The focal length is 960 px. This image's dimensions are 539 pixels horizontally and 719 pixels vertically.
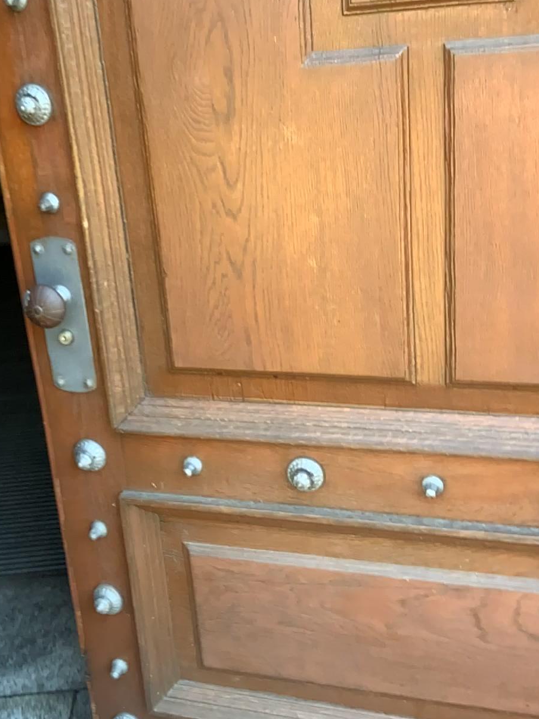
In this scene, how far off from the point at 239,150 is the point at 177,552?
0.74 meters

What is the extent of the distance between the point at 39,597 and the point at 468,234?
5.83ft

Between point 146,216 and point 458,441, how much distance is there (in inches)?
23.2

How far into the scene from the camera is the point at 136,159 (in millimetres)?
1464

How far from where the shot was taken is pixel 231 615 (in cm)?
173

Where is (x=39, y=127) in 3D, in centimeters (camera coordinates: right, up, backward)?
(-36, 36, -147)

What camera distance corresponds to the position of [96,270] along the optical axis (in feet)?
5.03

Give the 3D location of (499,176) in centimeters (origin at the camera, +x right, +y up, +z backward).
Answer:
(31, 25, -130)

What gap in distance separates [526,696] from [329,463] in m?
0.51

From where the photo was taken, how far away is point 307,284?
1.44 meters

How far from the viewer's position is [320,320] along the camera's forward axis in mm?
1454

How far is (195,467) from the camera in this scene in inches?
64.2

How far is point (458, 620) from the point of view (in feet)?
5.19

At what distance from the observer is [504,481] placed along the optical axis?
4.76ft

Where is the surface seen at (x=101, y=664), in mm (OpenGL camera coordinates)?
(-328, -594, -1875)

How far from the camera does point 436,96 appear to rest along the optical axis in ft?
4.23

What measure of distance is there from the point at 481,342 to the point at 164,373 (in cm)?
52
